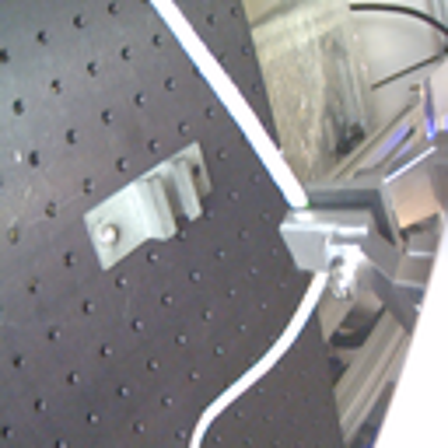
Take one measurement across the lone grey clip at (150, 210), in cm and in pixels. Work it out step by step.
Physical size ≈ 8.5 cm
Edges: (97, 246), (204, 174)
Apparent size = sqrt((204 - 97)^2 + (246 - 174)^2) = 129 px
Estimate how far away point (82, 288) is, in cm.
21.1
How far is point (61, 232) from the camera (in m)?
0.202
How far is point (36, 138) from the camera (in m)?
0.191
